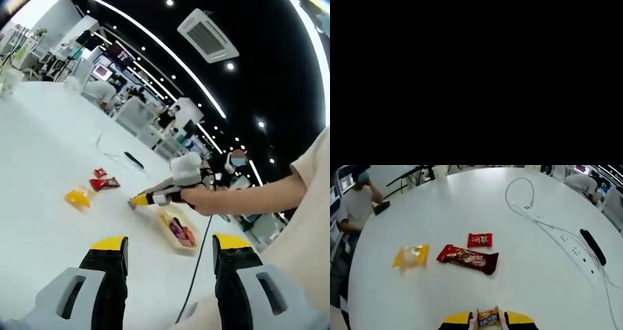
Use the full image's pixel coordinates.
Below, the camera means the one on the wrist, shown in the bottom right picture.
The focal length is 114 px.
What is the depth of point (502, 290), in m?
0.16
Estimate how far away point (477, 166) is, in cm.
326.2
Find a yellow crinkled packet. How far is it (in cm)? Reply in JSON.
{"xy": [411, 255], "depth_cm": 16.7}
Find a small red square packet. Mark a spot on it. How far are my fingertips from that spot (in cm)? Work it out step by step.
Where the fingertips would meet: at (498, 305), depth ≈ 12.8 cm
Small red square packet: at (479, 240), depth ≈ 19.3 cm
Forward = object depth - fingertip depth = 19.3 - 12.8 = 6.5 cm
Right of the fingertips ≈ -2.7 cm
Down from the fingertips ≈ -8.8 cm
Total distance = √(forward² + right² + down²) = √(6.5² + (-2.7)² + (-8.8)²) = 11.3 cm
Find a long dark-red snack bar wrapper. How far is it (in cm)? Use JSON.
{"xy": [469, 259], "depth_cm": 16.9}
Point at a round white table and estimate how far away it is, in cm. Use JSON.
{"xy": [541, 287], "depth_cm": 15.9}
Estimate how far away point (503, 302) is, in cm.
14.8
